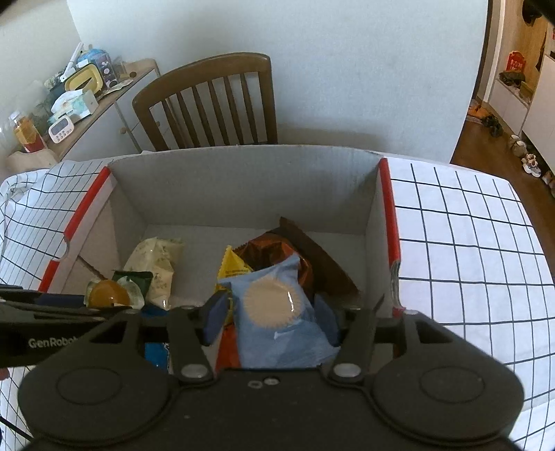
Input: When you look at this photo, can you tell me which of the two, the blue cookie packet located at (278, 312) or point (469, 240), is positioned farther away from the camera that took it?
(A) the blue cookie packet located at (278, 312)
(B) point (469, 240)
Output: (B)
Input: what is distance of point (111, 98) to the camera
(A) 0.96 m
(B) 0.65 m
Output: (B)
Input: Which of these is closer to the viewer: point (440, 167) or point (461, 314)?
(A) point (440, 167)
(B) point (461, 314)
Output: (B)
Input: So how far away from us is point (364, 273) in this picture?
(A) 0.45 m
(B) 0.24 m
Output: (B)
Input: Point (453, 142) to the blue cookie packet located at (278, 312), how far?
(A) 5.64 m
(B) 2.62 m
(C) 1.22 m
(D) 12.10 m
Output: (C)
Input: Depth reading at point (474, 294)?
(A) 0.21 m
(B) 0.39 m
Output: (A)
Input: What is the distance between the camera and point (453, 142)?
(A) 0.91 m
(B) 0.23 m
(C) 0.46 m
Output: (A)
